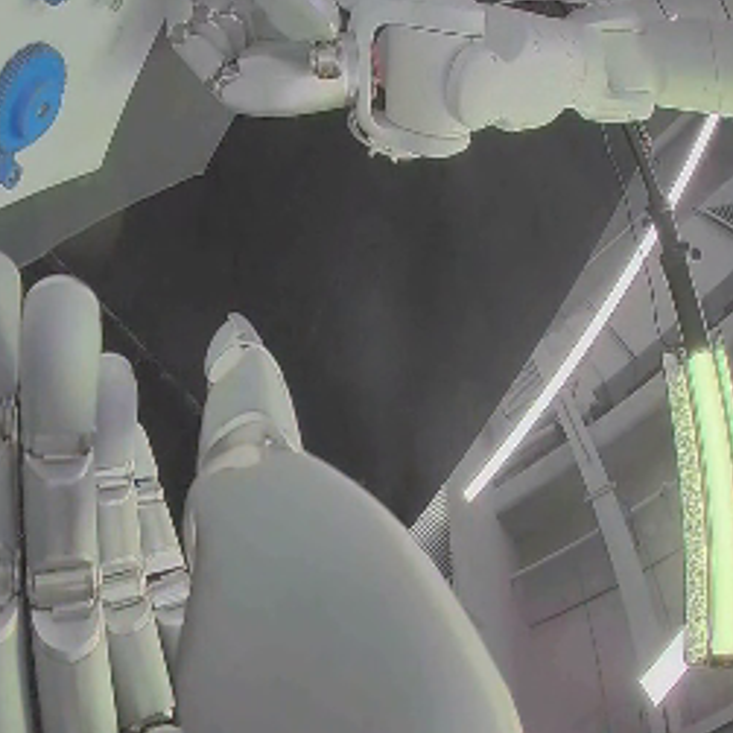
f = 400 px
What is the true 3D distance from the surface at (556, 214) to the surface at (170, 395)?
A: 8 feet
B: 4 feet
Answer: B
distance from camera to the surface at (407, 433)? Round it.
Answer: 4 feet.
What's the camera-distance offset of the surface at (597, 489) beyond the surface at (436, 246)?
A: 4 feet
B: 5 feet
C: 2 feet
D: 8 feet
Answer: A
